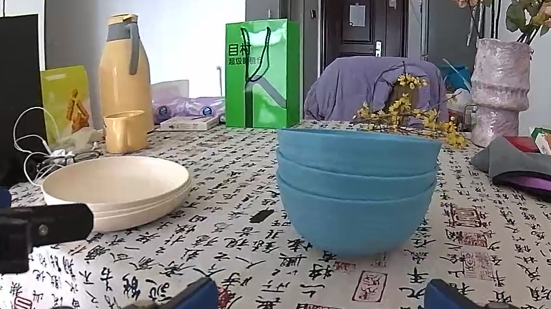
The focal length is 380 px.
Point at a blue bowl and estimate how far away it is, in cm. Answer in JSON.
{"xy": [340, 151], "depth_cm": 28.7}
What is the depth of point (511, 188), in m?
0.545
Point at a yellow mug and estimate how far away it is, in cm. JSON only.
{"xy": [126, 130], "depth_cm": 69.4}
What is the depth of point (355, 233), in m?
0.311
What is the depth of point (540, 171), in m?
0.496
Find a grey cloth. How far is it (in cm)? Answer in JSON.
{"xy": [502, 160], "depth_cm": 54.6}
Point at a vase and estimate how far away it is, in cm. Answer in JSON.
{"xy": [502, 63], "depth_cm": 70.9}
